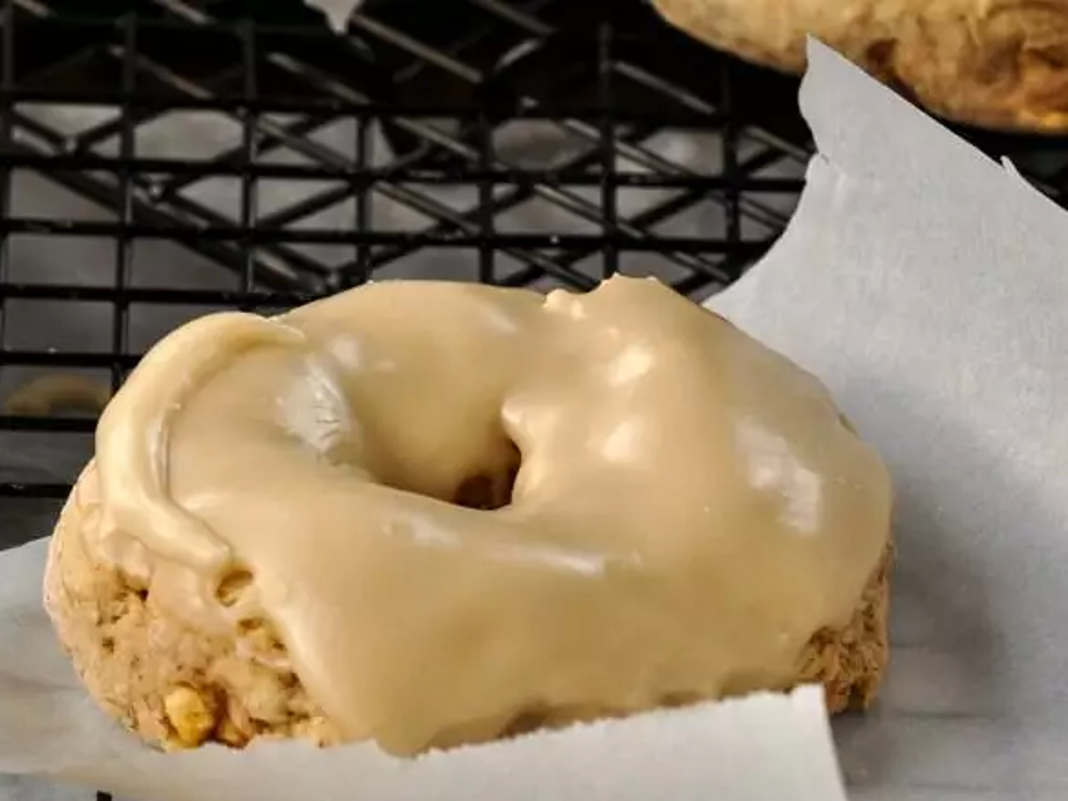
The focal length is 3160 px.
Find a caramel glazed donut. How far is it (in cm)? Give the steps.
Location: (469, 525)
Edge pixels: (52, 540), (886, 503)
Size in pixels = √((886 − 52)² + (540 − 503)²) = 835 px
Physical size ≈ 8.3 cm
Distance from the camera = focal length × physical size / size in pixels = 3160 × 8.3 / 835 = 31.4 cm
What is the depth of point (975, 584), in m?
0.339
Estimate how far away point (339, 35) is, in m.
0.418
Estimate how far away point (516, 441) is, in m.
0.326
